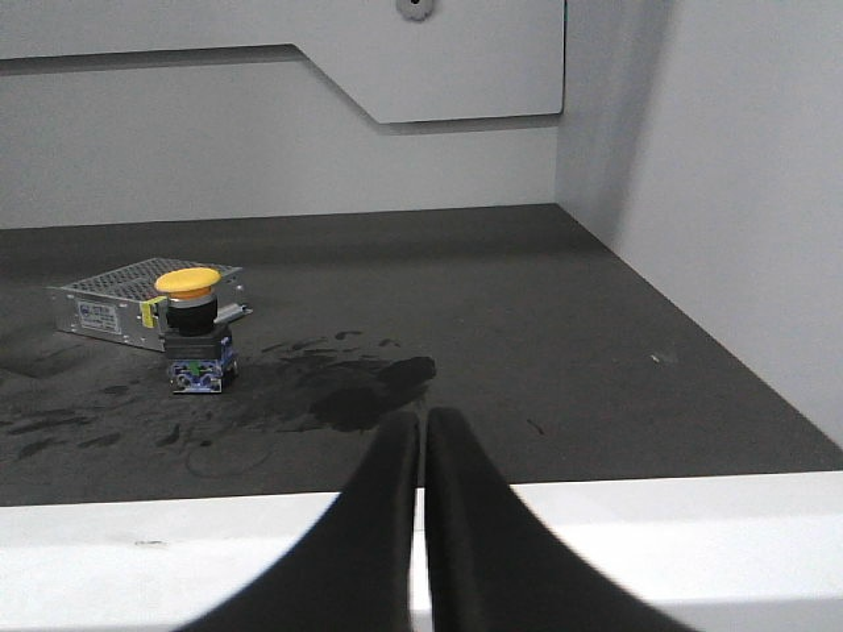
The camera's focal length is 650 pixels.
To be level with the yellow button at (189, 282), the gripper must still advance 0.277 metres.
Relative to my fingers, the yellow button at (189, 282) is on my left.
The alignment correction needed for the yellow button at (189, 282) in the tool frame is 0.139 metres to the left and 0.065 metres down.
